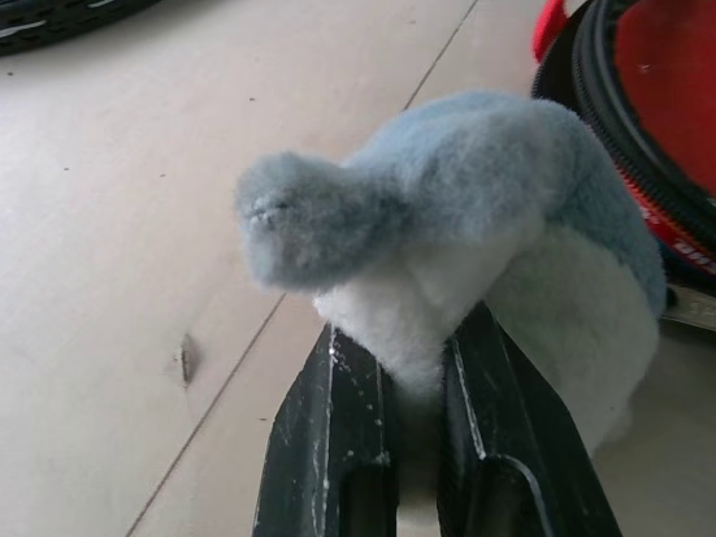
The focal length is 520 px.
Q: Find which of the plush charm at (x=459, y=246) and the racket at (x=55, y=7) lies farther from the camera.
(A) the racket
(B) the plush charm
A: A
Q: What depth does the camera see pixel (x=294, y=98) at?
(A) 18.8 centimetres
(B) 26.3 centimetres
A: A
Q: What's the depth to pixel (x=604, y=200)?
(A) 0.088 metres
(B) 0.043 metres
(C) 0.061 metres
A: A
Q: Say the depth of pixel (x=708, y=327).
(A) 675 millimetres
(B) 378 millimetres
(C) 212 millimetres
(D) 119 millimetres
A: D
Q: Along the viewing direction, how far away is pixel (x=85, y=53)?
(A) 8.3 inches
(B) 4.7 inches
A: A
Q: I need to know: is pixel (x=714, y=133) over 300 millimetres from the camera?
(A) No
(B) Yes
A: A
